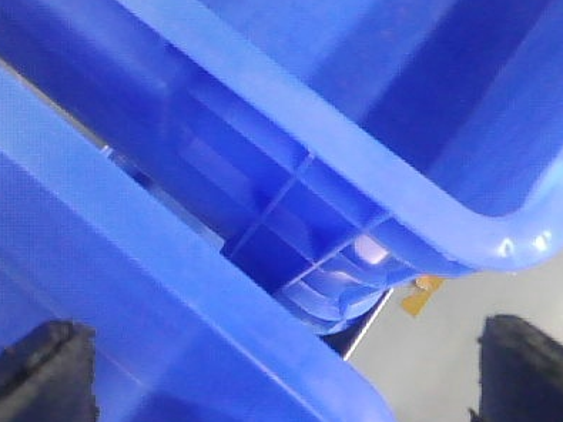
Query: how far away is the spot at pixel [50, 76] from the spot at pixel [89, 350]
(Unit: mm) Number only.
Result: 184
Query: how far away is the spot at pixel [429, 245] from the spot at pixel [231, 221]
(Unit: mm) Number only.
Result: 116
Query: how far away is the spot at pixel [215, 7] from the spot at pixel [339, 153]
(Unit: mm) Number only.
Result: 235
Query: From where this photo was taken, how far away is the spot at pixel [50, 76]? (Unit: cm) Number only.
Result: 28
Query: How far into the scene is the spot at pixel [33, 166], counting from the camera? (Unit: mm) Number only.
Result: 174
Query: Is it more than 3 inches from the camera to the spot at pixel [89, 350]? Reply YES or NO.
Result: YES
